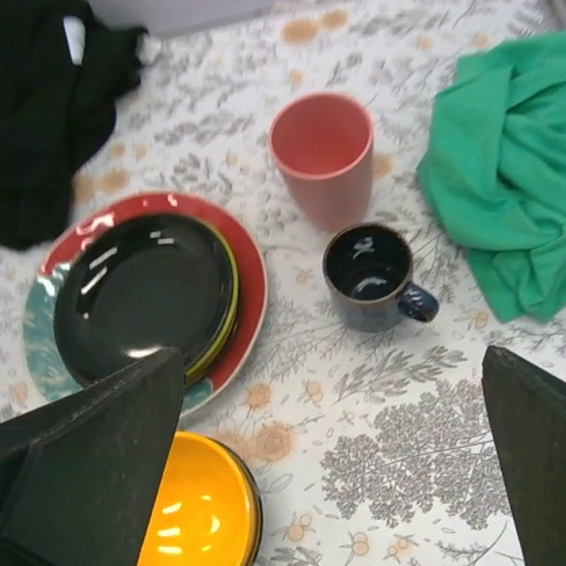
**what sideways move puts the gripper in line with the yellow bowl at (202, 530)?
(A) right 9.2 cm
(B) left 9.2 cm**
(B) left 9.2 cm

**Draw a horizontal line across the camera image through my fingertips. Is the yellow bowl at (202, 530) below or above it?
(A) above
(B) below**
(B) below

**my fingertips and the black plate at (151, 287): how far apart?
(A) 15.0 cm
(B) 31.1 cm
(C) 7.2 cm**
(B) 31.1 cm

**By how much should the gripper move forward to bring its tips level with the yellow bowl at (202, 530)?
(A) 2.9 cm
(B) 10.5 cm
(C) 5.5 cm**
(A) 2.9 cm

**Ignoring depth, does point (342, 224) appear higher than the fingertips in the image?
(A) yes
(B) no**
(A) yes

